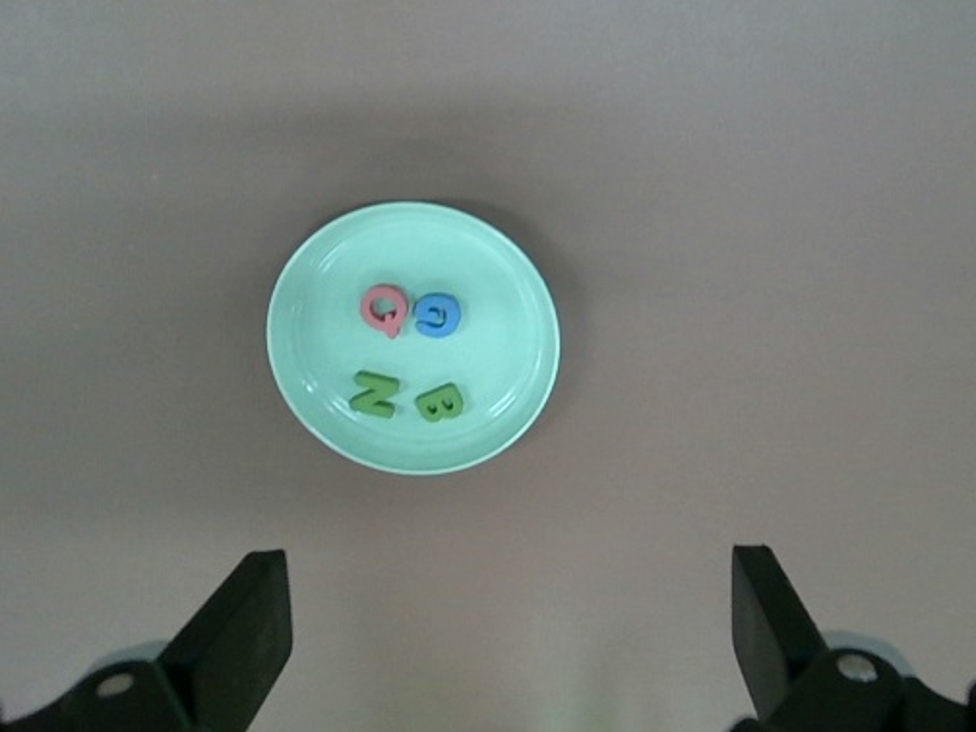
the green plate measured width (millimetres): 198
